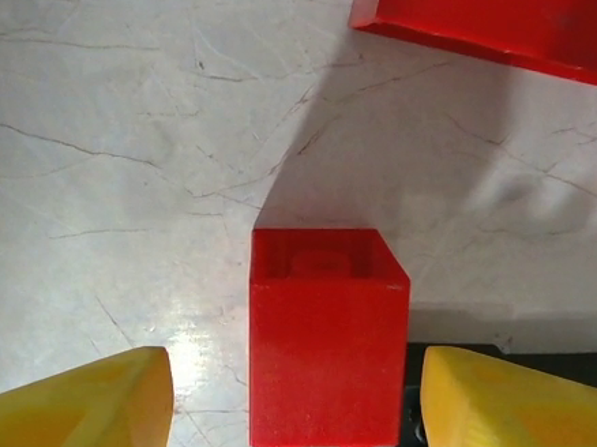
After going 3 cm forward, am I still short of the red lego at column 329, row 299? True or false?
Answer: false
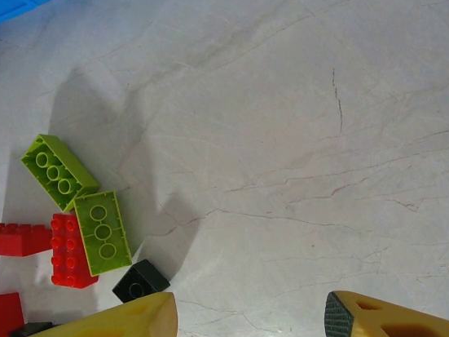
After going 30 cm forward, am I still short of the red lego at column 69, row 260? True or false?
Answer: false
